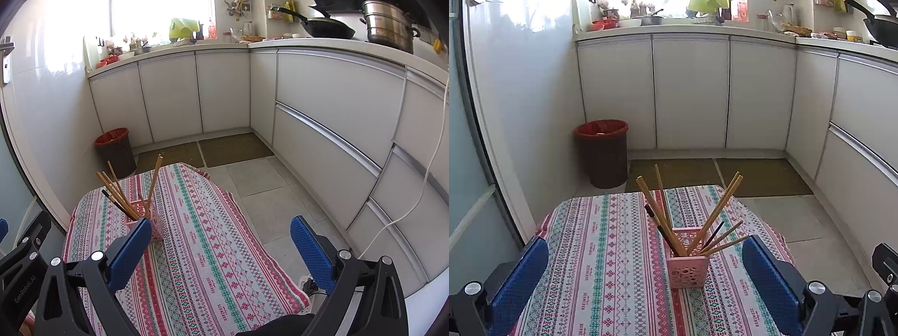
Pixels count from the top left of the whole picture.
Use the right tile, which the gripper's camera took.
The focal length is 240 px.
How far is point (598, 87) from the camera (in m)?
1.232
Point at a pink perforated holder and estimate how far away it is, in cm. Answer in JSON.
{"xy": [688, 271], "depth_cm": 39.4}
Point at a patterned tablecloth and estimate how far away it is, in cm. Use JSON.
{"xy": [607, 306], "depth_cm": 39.5}
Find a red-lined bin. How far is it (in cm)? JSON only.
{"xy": [604, 151], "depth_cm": 111.4}
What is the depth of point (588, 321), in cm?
36.6
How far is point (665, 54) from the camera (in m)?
1.120
